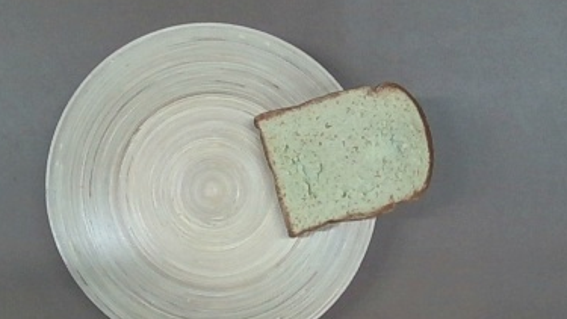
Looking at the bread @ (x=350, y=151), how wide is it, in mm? 141mm
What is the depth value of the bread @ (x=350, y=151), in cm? 50.1cm
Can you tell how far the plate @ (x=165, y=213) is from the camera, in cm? 56.5cm
